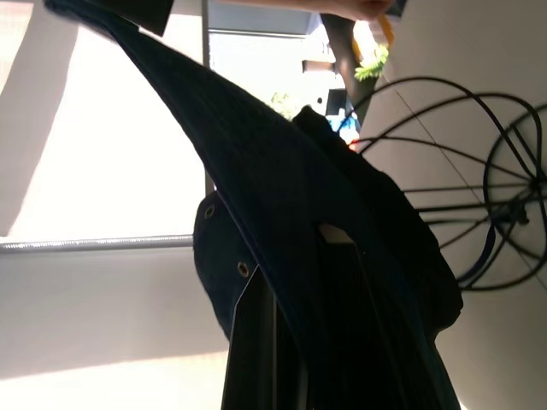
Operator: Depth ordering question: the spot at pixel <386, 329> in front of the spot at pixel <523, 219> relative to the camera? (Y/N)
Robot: Y
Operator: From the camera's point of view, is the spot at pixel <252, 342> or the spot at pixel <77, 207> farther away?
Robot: spot at pixel <77, 207>
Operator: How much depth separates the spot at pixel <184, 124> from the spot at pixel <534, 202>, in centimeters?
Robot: 20.5
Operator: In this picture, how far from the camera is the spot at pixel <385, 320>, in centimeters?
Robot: 6.5
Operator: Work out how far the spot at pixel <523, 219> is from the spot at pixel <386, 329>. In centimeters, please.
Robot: 30.1
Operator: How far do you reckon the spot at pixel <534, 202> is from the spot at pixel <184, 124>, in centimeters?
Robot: 31.6
